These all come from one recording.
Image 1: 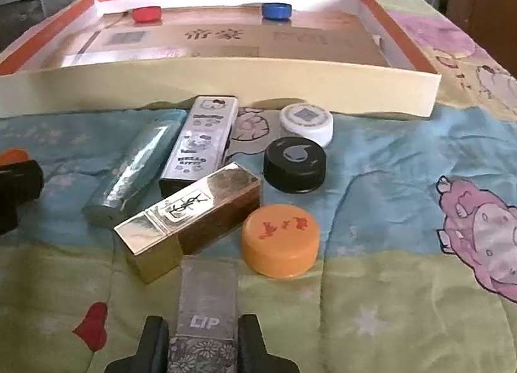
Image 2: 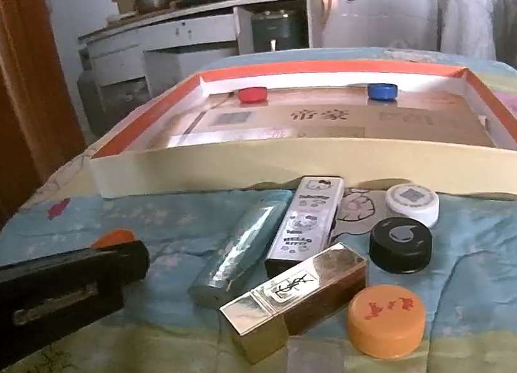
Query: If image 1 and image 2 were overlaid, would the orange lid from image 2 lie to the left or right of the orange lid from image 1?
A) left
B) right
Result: B
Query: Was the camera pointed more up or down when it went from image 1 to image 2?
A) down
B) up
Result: B
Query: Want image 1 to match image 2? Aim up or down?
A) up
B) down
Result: A
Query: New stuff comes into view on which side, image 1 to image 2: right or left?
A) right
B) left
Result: B
